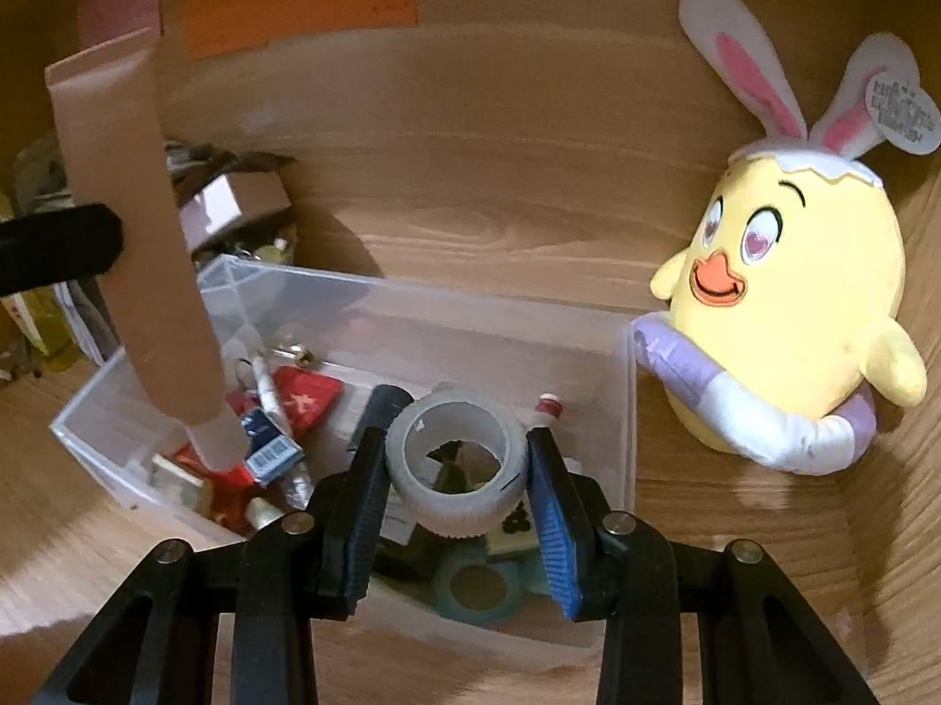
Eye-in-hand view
Can the hand, opened 2 inches, get around the white tape roll located at 451,414? Answer in JSON.
Answer: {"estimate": true}
Distance of the white tape roll located at 451,414 from the lens (inches)? Answer in JSON.
Answer: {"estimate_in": 4.8}
